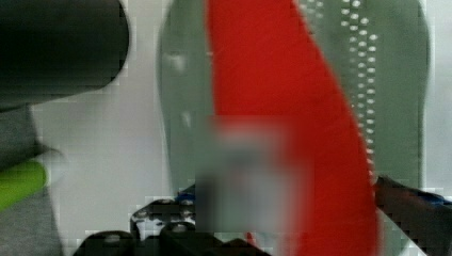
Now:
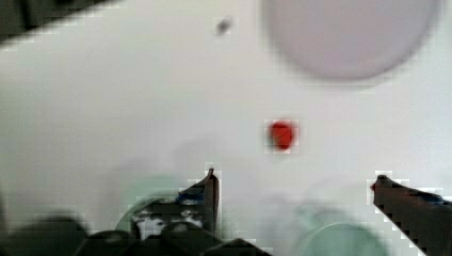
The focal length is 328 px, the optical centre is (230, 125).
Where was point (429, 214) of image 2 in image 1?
on the gripper
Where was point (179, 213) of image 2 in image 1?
on the gripper
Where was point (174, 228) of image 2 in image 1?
on the gripper
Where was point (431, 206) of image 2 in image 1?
on the gripper
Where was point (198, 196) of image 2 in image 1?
on the gripper
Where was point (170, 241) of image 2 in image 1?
on the gripper
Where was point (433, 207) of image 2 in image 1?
on the gripper
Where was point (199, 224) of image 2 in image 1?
on the gripper
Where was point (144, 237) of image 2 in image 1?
on the gripper
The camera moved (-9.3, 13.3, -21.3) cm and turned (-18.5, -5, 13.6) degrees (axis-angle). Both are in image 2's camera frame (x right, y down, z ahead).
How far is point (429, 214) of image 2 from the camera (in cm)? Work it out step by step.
Same point in image 1: it moves with the camera, so can't triangulate
Depth by eye ≈ 12.6 cm
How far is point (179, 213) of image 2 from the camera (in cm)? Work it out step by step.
Same point in image 1: it moves with the camera, so can't triangulate
Depth by eye ≈ 11.8 cm
